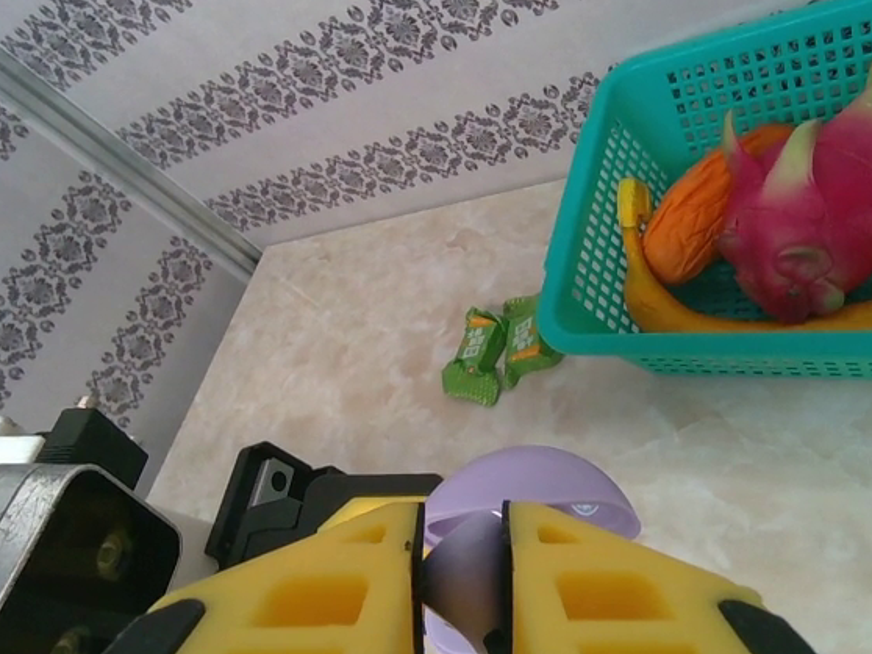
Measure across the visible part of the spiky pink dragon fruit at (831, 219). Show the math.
True span ≈ 9.8 cm
Opposite edges: (808, 122), (849, 289)
Apparent span = √((849 − 808)² + (289 − 122)²) = 172 px
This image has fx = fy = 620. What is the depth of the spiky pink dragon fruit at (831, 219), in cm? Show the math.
Depth = focal length × true span ÷ apparent span = 620 × 9.8 ÷ 172 = 35.3 cm
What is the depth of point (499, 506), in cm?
12.1
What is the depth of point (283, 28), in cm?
54.9
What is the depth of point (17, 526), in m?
0.109
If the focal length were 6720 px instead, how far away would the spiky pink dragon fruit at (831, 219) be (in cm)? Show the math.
Depth = focal length × true span ÷ apparent span = 6720 × 9.8 ÷ 172 = 382.9 cm
